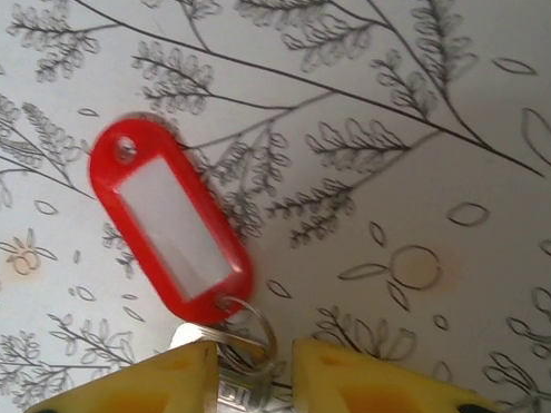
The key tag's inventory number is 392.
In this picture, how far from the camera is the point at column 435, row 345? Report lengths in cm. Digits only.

8.7

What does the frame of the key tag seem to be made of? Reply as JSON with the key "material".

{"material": "plastic"}

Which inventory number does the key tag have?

392

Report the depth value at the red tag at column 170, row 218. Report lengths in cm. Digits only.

9.5

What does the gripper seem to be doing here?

Picking up or handling a key tag

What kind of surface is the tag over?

A white surface with a branch-and-leaf pattern

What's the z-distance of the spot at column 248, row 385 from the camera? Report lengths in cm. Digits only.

9.8

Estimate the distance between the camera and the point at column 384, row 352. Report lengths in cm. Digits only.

9.0

